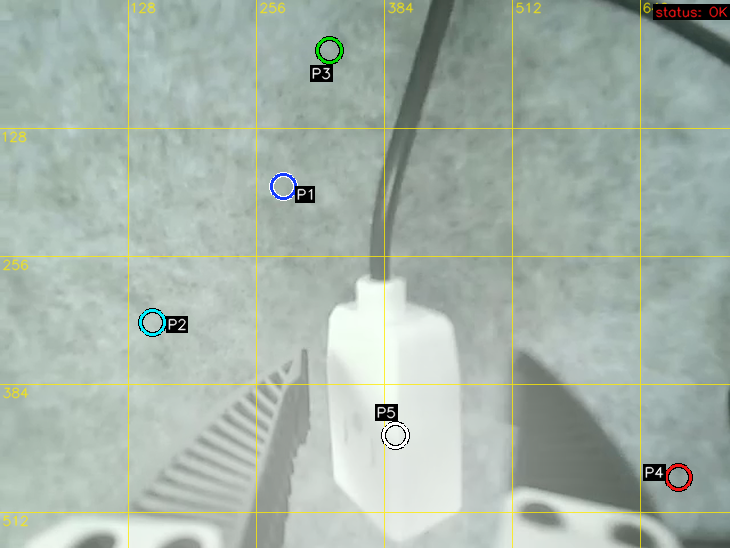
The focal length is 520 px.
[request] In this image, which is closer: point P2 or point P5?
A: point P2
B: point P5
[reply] B
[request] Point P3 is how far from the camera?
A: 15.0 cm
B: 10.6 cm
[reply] B
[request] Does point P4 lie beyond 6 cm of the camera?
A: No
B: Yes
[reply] B
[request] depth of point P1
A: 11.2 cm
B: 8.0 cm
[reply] A
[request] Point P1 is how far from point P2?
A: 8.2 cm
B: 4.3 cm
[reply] B
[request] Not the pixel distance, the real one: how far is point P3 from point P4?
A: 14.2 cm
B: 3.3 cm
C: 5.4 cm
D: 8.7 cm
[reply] A
